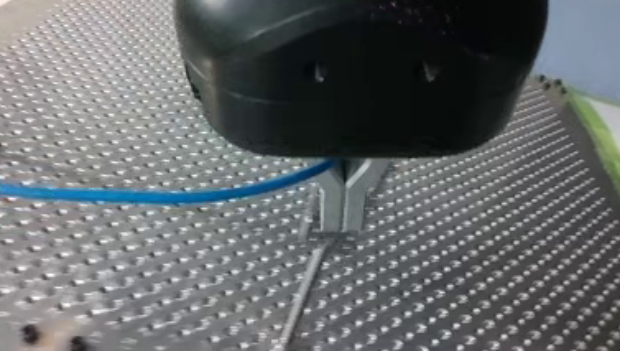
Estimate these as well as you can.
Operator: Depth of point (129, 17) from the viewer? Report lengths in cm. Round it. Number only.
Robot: 68
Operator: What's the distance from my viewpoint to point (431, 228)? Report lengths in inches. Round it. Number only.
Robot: 19
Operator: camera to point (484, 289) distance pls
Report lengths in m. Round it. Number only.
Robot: 0.43
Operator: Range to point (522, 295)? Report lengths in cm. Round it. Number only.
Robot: 44
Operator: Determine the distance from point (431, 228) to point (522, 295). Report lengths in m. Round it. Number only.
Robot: 0.10
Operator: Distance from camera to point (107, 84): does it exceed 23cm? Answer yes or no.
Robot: Yes.
